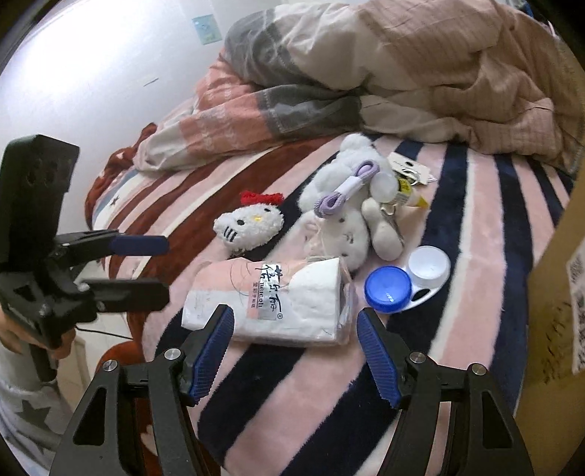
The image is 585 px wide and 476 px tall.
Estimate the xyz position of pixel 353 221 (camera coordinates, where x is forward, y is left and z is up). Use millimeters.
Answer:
(145, -39, 11)

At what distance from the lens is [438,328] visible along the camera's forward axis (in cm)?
10.8

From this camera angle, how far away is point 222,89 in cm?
41.0

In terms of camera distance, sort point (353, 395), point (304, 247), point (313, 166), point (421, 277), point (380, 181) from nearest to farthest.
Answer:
point (353, 395) < point (421, 277) < point (380, 181) < point (304, 247) < point (313, 166)

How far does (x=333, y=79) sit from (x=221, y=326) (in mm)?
354

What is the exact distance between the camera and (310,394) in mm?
105

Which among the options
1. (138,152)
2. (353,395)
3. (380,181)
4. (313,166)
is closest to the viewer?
(353,395)

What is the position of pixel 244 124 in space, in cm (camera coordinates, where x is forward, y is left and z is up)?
(32.0, 7.4, 17.7)

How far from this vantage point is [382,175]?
144 millimetres

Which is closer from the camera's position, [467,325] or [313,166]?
[467,325]

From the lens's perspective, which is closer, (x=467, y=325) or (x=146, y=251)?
(x=467, y=325)

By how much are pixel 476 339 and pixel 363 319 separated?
7.7 cm

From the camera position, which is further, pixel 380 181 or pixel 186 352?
pixel 380 181

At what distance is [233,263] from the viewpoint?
14.9 centimetres

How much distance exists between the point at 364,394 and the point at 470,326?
0.248ft

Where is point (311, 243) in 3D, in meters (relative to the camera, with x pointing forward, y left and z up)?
(0.159, -0.013, -0.004)

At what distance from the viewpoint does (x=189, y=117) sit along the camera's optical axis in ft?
1.112

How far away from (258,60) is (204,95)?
0.168 meters

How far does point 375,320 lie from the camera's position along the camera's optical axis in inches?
3.80

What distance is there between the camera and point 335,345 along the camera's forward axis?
115 millimetres

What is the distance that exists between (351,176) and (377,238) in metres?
0.047

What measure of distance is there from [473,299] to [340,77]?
32.9 cm

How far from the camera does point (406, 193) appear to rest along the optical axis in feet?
0.468
